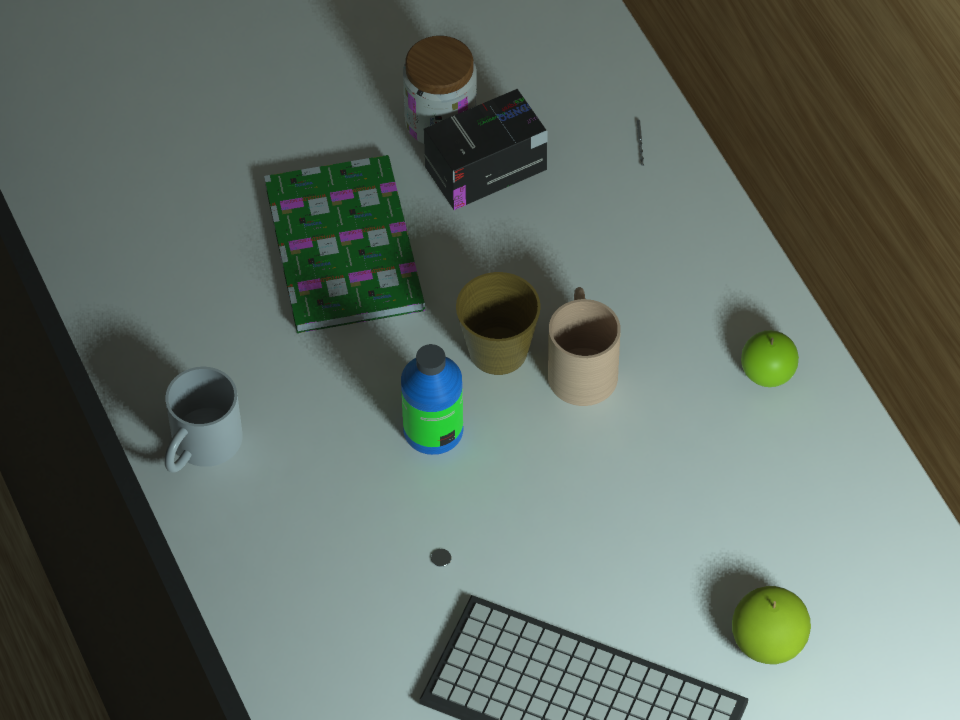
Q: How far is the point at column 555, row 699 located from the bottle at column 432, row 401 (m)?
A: 0.34 meters
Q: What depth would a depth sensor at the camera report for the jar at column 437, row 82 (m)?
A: 3.38 meters
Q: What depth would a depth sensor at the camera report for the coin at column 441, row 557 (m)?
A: 3.16 meters
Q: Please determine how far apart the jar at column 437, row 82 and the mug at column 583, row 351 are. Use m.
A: 0.34 meters
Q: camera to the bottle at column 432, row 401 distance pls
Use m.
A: 3.15 meters
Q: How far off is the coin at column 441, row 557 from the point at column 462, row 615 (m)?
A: 0.08 meters
